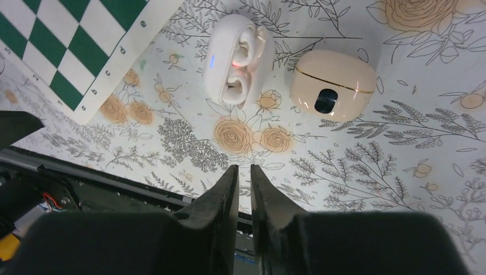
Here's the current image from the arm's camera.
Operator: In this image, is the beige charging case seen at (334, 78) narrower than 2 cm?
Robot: no
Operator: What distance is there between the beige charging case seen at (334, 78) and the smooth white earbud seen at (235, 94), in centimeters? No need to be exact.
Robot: 7
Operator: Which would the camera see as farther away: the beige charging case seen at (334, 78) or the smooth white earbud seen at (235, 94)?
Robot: smooth white earbud
